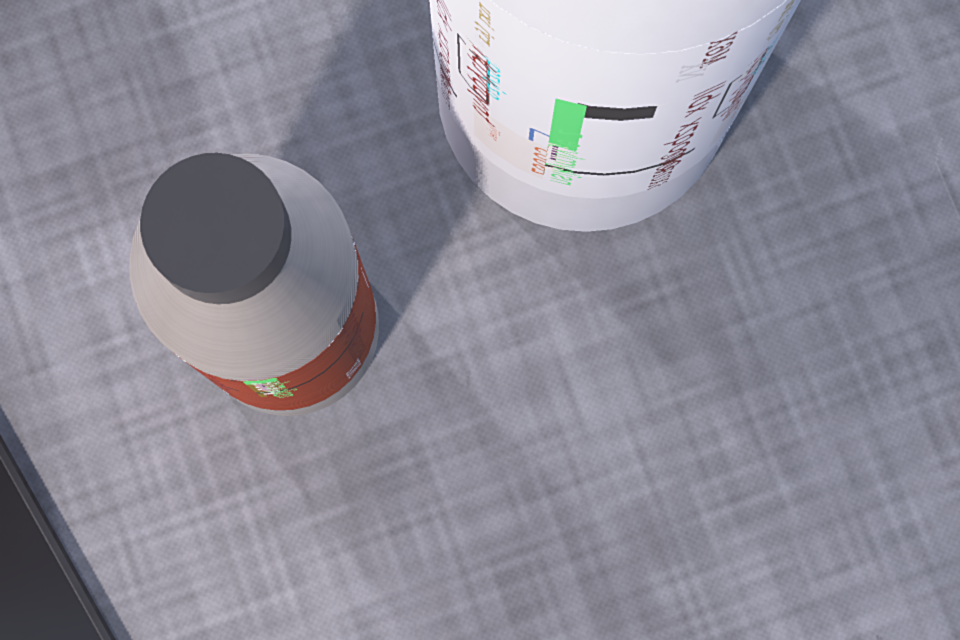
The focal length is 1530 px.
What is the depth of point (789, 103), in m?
0.461
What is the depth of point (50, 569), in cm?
42.9
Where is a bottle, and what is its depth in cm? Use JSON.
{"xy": [255, 281], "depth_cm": 31.9}
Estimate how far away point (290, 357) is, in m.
0.353
